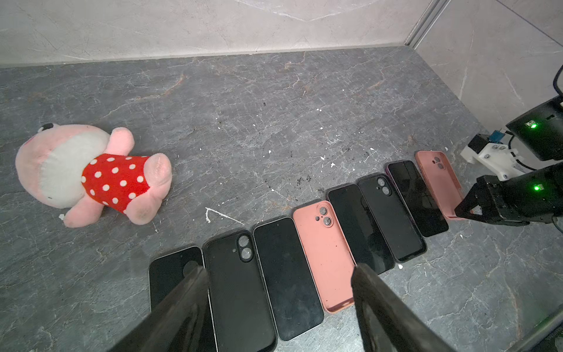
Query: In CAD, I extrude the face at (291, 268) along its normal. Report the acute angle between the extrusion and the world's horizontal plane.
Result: ~88 degrees.
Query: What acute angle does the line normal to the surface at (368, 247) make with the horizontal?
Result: ~88 degrees.
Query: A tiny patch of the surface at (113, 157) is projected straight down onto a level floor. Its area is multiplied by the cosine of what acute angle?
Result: ~15 degrees.
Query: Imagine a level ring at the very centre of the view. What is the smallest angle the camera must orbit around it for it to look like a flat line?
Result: ~62 degrees.
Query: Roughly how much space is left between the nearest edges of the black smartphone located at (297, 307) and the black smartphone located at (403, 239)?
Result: ~15 centimetres.
